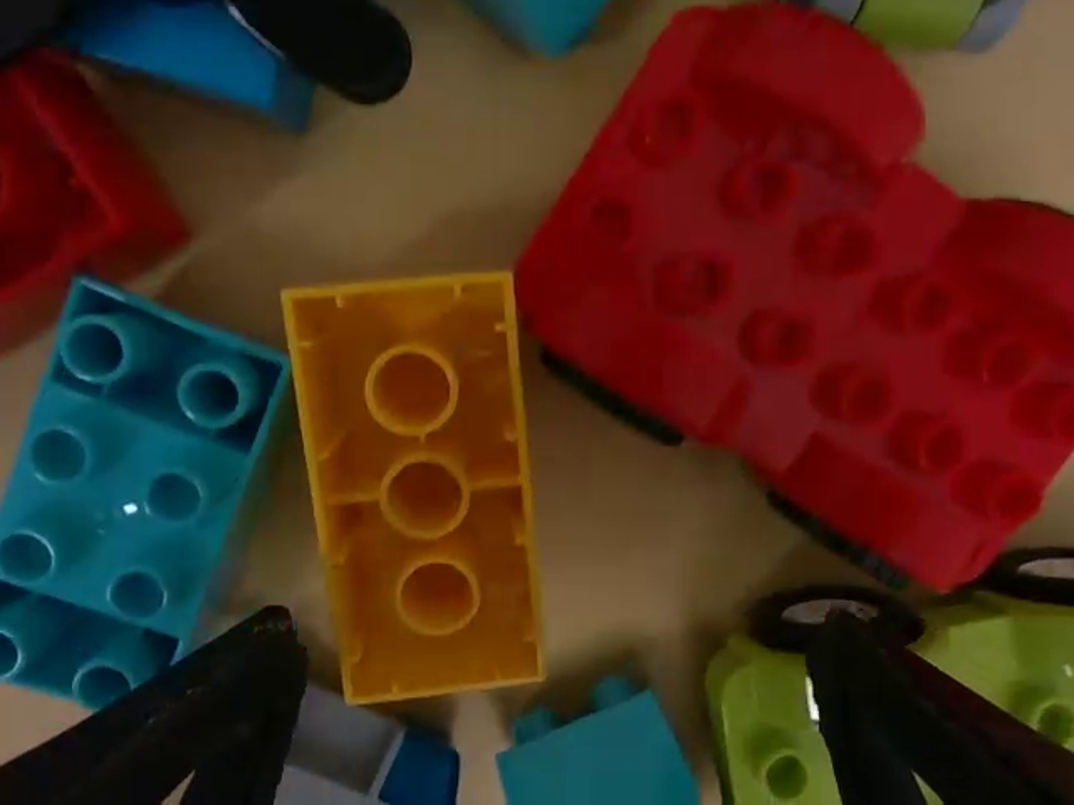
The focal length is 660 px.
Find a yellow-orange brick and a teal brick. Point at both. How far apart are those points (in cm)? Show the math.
Yellow-orange brick: at (423, 487), depth ≈ 10.4 cm
Teal brick: at (126, 487), depth ≈ 9.5 cm
Offset across the image ≈ 4.2 cm
Depth offset = 10.4 - 9.5 = 0.9 cm
Distance = √(offset across the image² + depth offset²) = √(4.2² + 0.9²) = 4.3 cm
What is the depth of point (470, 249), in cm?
11.5
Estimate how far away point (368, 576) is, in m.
0.103
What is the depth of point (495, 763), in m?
0.132
